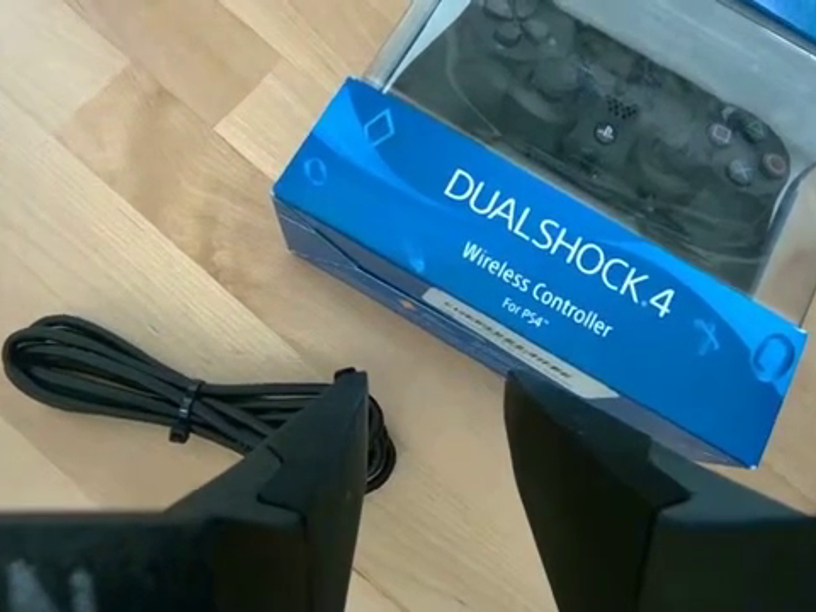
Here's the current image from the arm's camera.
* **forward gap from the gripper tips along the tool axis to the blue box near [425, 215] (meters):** 0.075
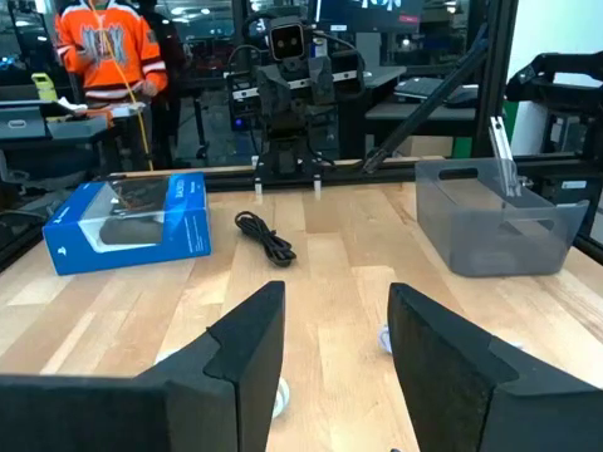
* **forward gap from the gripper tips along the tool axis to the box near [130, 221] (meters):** 0.366
